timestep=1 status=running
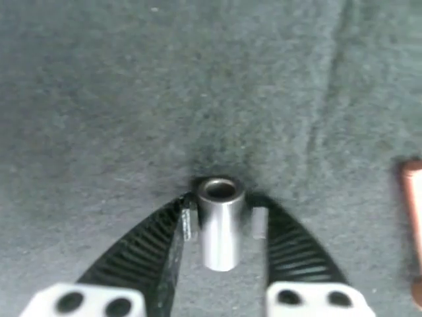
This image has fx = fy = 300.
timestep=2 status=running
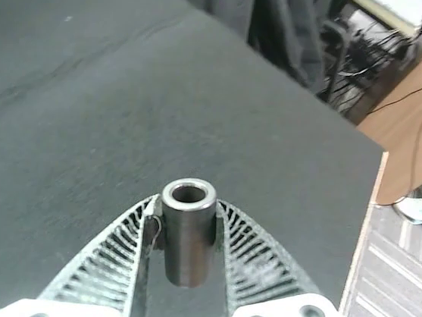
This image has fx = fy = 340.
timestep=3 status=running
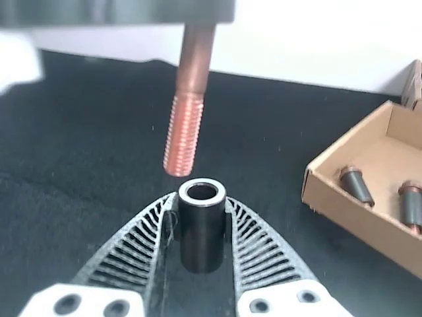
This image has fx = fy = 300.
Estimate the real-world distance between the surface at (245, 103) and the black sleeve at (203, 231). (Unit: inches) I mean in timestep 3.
From the surface at (245, 103) to the black sleeve at (203, 231) it is 13.4 inches.

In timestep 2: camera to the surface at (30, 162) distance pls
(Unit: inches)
From the lens, the surface at (30, 162) is about 9.6 inches away.

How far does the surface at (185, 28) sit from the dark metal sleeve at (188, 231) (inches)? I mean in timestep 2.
The distance of the dark metal sleeve at (188, 231) from the surface at (185, 28) is about 14.0 inches.

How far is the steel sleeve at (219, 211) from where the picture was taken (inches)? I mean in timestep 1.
The depth at the steel sleeve at (219, 211) is 4.8 inches.

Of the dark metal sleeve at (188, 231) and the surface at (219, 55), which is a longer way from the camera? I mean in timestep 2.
From the camera's viewpoint, the farther of the dark metal sleeve at (188, 231) and the surface at (219, 55) is the surface at (219, 55).

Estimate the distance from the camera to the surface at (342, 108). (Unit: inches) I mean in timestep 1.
The estimated depth of the surface at (342, 108) from the camera is 4.9 inches.

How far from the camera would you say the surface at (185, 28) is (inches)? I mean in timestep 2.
The surface at (185, 28) sits 16.7 inches from the camera.

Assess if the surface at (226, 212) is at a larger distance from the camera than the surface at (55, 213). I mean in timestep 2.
no

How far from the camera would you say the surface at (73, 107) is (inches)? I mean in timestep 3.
The range from the camera to the surface at (73, 107) is 17.9 inches.

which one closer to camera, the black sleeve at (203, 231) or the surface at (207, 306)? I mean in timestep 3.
When the black sleeve at (203, 231) and the surface at (207, 306) are compared by distance to the camera, the closer is the black sleeve at (203, 231).

